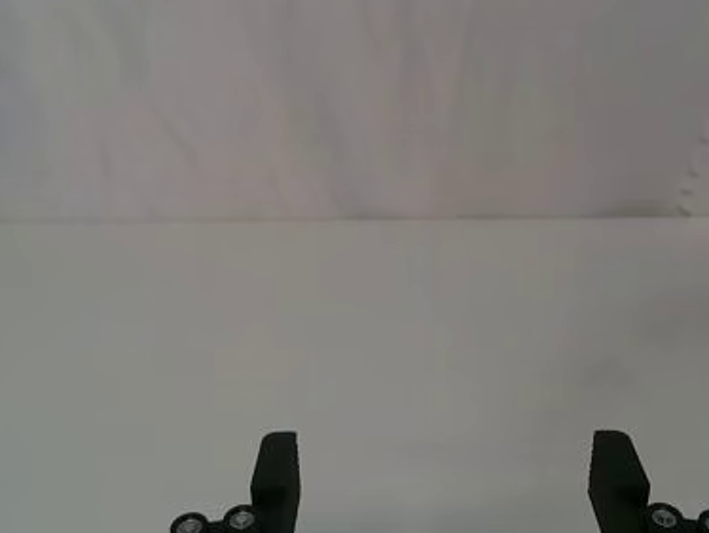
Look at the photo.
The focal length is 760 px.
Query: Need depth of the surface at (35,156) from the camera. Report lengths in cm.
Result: 57.1 centimetres
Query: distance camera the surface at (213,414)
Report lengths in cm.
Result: 40.1 centimetres
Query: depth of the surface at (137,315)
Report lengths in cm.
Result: 48.3 centimetres
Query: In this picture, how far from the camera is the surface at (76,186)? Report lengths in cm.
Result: 58.5 centimetres
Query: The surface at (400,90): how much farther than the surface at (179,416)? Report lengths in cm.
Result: 15.1 centimetres
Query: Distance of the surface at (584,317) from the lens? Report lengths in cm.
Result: 47.9 centimetres
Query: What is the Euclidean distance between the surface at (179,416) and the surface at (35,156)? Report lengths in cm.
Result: 27.7 centimetres
